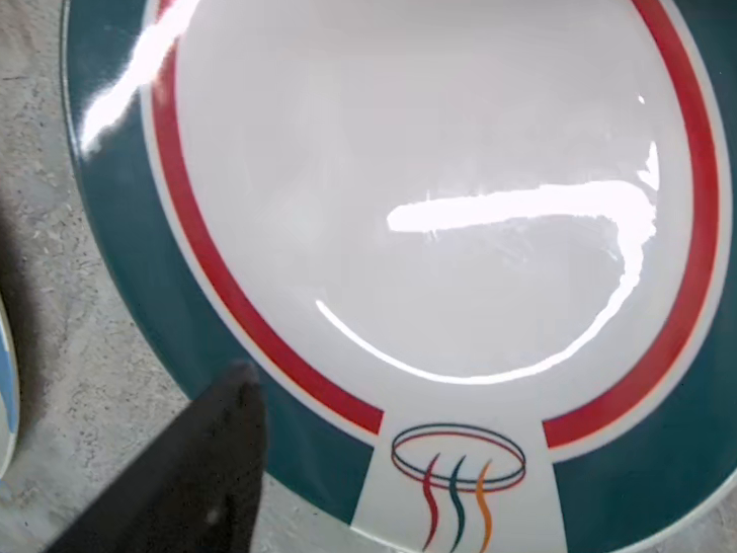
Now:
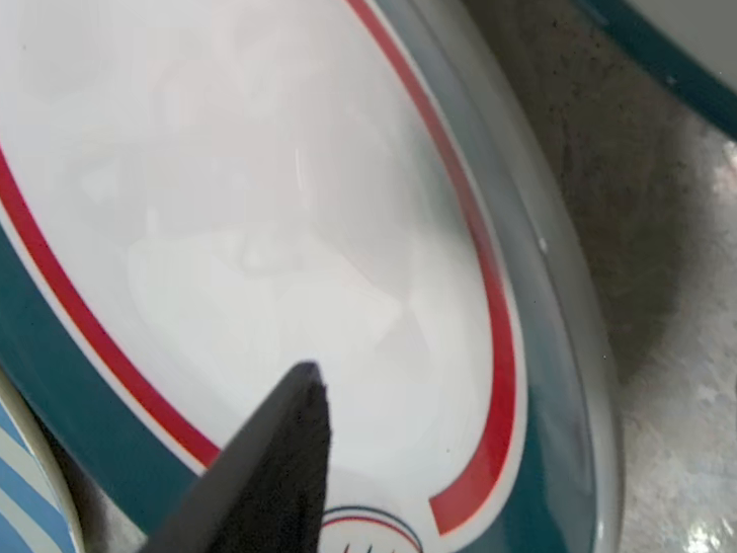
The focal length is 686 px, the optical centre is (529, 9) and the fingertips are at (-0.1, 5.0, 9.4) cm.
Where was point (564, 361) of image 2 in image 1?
out of view
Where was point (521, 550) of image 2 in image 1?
[639, 464]
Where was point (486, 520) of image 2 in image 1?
[608, 436]
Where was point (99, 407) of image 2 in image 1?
[169, 284]
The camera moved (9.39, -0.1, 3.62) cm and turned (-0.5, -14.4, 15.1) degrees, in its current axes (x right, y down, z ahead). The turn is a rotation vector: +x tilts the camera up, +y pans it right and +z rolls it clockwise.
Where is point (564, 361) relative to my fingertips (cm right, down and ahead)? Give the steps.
Same point in image 1: out of view, so can't triangulate
Estimated depth ≈ 8.5 cm
Right of the camera ≈ 0.4 cm
Down from the camera ≈ 4.1 cm
From the fingertips = (right, down, depth) - fingertips = (0.4, 4.1, 8.5) - (-0.1, 5.0, 9.4) = (0.5, -0.9, -0.9) cm
Between the fingers? maybe
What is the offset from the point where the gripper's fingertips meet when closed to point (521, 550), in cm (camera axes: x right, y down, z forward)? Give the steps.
Same point in image 1: (639, 464)
Lens distortion: small
Corrected for the turn = (639, 464) rotated by (0.5, 14.4, -15.1) degrees = (954, 428)
Shift in x = 954 - 521 = 433 px
Pixels from centre = 954 - 529 = 425 px
Depth = (focal length · move right - pixels from centre · move ahead) / shift = (686 · 9.39 - 425 · 3.62) / 433 = (6441.54 - 1538.5) / 433 = 4903.04 / 433 = 11.3 cm
Right of the camera ≈ -0.1 cm
Down from the camera ≈ 8.4 cm
From the fingertips = (right, down, depth) - fingertips = (-0.1, 8.4, 11.3) - (-0.1, 5.0, 9.4) = (0.0, 3.4, 1.9) cm
Between the fingers? no
